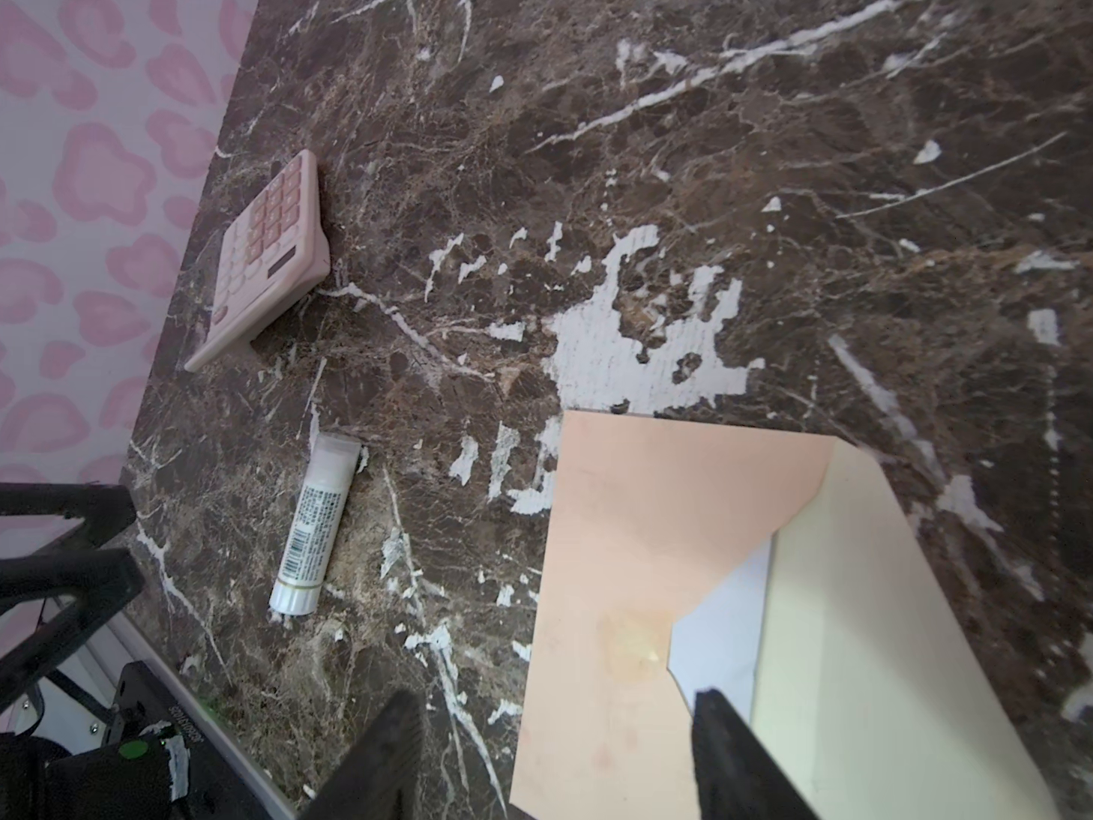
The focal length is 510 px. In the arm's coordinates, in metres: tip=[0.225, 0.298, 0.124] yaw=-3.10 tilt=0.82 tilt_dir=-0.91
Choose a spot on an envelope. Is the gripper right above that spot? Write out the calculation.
Envelope: at (729, 533)
Spot straight below the gripper: (709, 577)
Gap right in the picture ~ 0.008 m
Gap up in the picture ~ 0.016 m
Picture right, in the arm's axes = (cos(yaw), sin(yaw)) = (cos(-3.10), sin(-3.10)) = (-0.999, -0.042)
Picture up, in the arm's axes = (-sin(yaw), cos(yaw)) = (0.042, -0.999)
Move = gap right * picture right + gap up * picture up = 0.008 * (-0.999, -0.042) + 0.016 * (0.042, -0.999) = (-0.007, -0.016) m
Goal = tip + move = (0.225, 0.298) + (-0.007, -0.016) = (0.218, 0.282) m
Length of the move = sqrt((-0.007)**2 + (-0.016)**2) = 0.017 m
Lined up (within 0.02 m)? 0.017 < 0.02, so yes
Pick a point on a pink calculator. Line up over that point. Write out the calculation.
Pink calculator: at (273, 252)
Spot straight below the gripper: (709, 577)
Gap right in the picture ~ -0.291 m
Gap up in the picture ~ 0.185 m
Picture right, in the arm's axes = (cos(yaw), sin(yaw)) = (cos(-3.10), sin(-3.10)) = (-0.999, -0.042)
Picture up, in the arm's axes = (-sin(yaw), cos(yaw)) = (0.042, -0.999)
Move = gap right * picture right + gap up * picture up = -0.291 * (-0.999, -0.042) + 0.185 * (0.042, -0.999) = (0.298, -0.173) m
Goal = tip + move = (0.225, 0.298) + (0.298, -0.173) = (0.523, 0.125) m
Length of the move = sqrt(0.298**2 + (-0.173)**2) = 0.345 m
Already lined up (within 0.02 m)? 0.345 >= 0.02, so no
